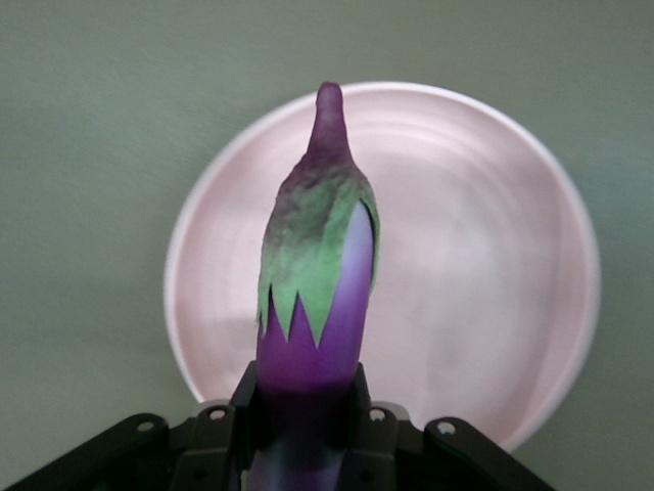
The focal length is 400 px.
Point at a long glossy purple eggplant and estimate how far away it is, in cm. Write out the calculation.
Position in the image: (321, 239)
Opposite edges: (259, 283), (368, 295)
Size in pixels = √((368 − 259)² + (295 − 283)²) = 110 px
Real size ≈ 3.0 cm
Distance = focal length × real size / size in pixels = 400 × 3.0 / 110 = 10.9 cm
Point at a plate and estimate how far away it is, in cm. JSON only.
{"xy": [480, 324], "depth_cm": 20.5}
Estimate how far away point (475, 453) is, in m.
0.10
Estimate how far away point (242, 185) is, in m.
0.18
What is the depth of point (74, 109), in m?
0.19
